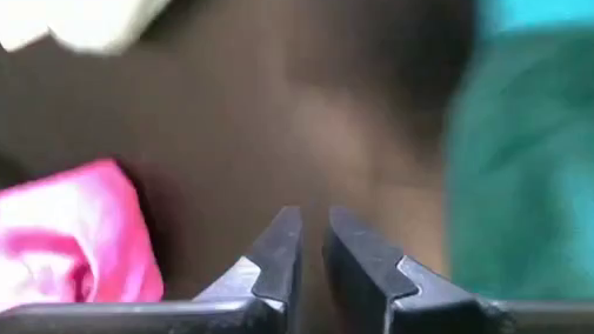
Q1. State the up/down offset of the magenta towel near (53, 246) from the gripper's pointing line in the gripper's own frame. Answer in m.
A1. down 0.069

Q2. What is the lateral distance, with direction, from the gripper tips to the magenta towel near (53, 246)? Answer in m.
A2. left 0.140

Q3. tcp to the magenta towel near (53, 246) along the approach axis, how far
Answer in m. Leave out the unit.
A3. 0.091

